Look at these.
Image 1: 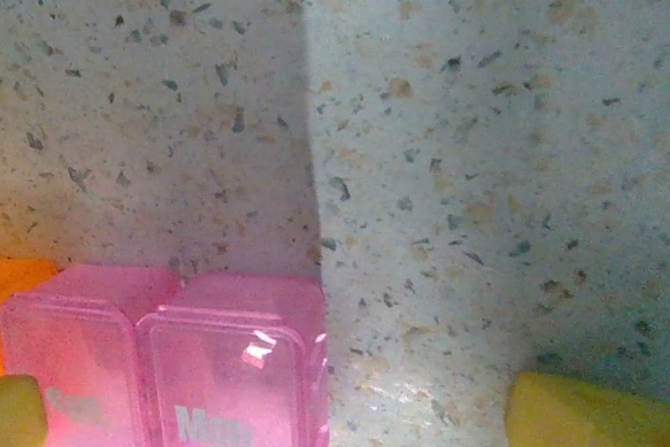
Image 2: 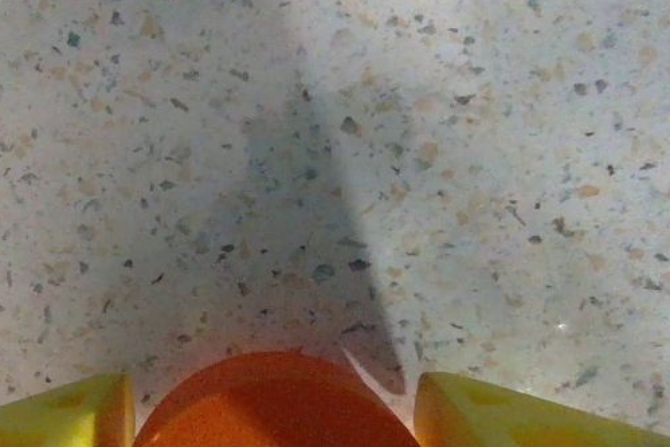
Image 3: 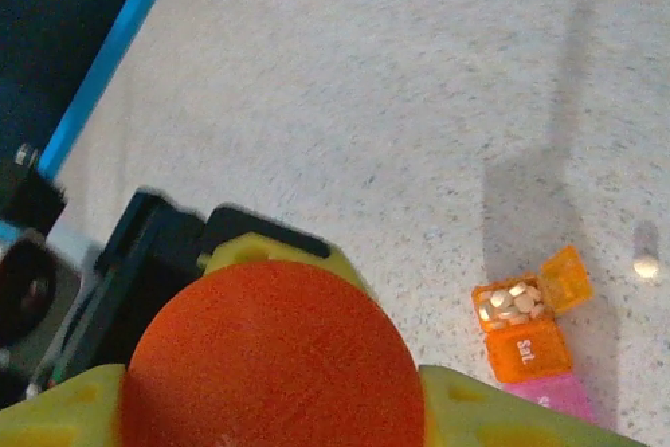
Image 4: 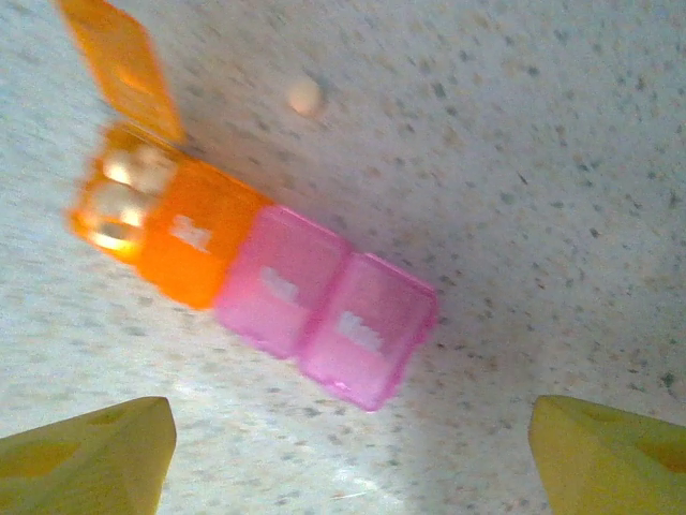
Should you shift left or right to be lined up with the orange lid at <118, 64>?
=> Left
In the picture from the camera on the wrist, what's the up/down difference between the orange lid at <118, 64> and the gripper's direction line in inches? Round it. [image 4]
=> Up 3 in
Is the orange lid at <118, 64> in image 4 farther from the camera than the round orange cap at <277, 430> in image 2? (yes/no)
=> Yes
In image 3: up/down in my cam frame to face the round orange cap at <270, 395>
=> Up
